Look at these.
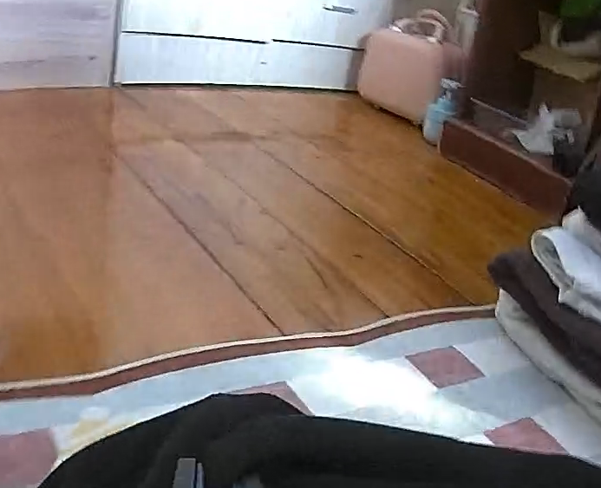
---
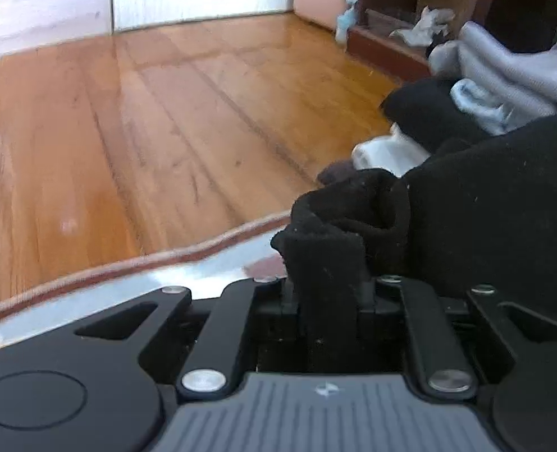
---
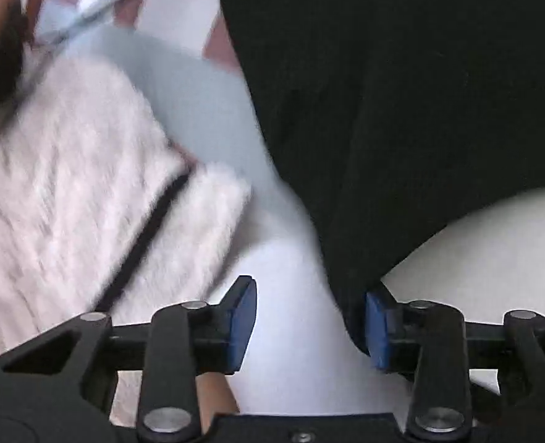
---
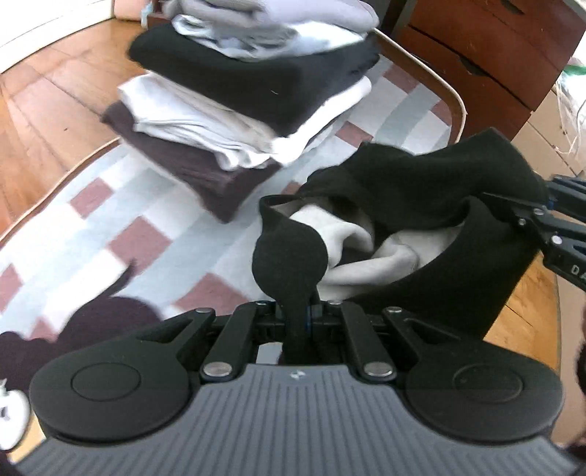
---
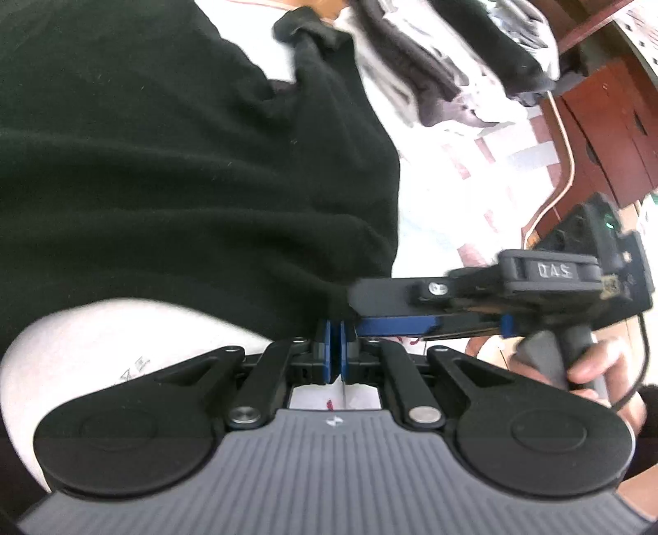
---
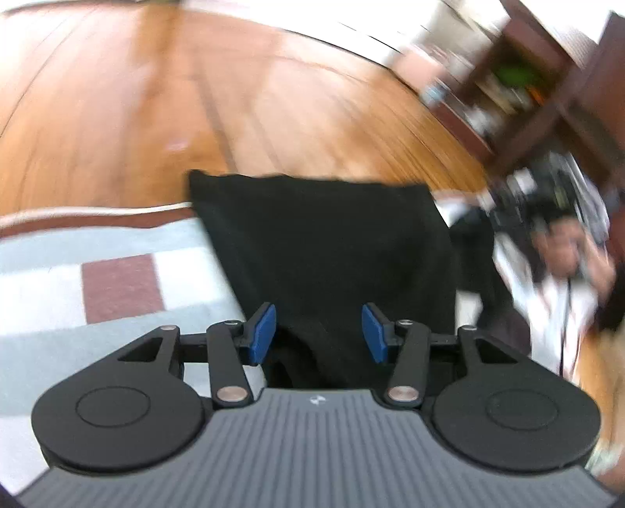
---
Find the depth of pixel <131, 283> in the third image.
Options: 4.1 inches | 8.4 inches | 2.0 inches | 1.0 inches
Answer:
8.4 inches
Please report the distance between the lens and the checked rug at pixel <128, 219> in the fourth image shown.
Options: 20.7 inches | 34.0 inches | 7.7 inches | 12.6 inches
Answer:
12.6 inches
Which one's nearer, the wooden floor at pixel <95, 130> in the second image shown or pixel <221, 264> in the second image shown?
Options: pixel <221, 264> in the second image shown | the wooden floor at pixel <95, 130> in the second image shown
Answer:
pixel <221, 264> in the second image shown
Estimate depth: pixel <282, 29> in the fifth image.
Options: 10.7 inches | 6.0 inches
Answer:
10.7 inches
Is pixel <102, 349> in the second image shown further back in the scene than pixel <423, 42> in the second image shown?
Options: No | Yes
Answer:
No
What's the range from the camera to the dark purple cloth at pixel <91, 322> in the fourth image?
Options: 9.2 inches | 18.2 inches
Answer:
9.2 inches
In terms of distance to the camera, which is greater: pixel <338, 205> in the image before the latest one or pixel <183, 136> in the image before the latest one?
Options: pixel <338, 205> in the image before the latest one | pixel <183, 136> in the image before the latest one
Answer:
pixel <338, 205> in the image before the latest one
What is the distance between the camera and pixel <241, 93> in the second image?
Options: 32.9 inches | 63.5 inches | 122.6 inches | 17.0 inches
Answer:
32.9 inches
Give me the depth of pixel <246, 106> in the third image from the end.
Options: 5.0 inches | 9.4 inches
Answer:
9.4 inches
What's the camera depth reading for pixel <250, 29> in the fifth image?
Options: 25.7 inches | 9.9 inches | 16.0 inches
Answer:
9.9 inches
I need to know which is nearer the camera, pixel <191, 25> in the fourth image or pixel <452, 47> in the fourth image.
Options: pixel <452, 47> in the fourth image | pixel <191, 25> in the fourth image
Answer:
pixel <191, 25> in the fourth image
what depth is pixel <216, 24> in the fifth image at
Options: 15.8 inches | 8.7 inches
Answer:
8.7 inches
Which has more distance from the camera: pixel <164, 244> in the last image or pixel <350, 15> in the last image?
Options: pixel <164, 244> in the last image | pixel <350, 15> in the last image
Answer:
pixel <350, 15> in the last image
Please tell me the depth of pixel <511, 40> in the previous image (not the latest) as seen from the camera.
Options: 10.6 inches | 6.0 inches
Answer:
10.6 inches
